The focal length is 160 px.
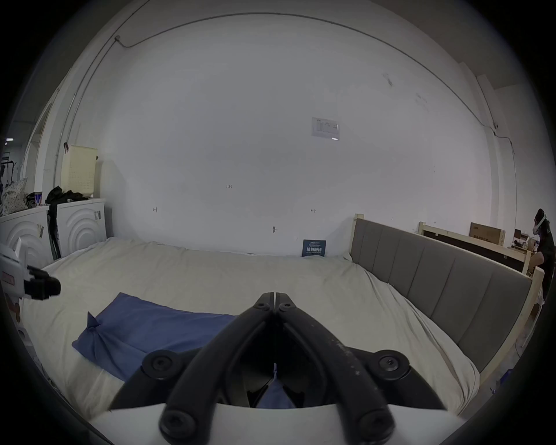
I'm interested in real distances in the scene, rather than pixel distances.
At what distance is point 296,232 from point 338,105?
1083mm

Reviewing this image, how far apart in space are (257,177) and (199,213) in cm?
49.9

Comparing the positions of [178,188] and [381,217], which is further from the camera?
[381,217]

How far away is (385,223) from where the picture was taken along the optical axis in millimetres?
1222

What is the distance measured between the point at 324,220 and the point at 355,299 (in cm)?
68.7

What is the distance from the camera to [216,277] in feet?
2.403

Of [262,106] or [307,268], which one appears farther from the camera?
[262,106]

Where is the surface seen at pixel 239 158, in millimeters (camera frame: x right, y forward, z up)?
(-271, 1090, 457)

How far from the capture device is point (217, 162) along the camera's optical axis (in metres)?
1.084

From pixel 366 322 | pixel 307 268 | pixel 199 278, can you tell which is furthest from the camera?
pixel 307 268

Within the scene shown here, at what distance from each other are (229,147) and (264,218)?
1.892ft

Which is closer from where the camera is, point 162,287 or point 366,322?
point 366,322

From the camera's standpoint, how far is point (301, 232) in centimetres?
119.1

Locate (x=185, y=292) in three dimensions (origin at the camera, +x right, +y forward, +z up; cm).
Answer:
(-37.5, 56.0, -28.2)

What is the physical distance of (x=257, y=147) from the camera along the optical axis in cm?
108.4

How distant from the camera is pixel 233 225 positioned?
115.5 centimetres

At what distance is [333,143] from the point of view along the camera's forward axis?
43.51 inches

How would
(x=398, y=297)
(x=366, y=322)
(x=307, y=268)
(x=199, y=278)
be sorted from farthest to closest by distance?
1. (x=307, y=268)
2. (x=199, y=278)
3. (x=398, y=297)
4. (x=366, y=322)

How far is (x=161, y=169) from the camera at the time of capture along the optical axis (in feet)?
3.470

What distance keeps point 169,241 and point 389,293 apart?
4.895 ft

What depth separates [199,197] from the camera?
3.647 feet

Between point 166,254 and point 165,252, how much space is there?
0.048 metres

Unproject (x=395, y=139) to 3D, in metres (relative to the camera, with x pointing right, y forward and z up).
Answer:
(1.067, 1.116, 0.758)
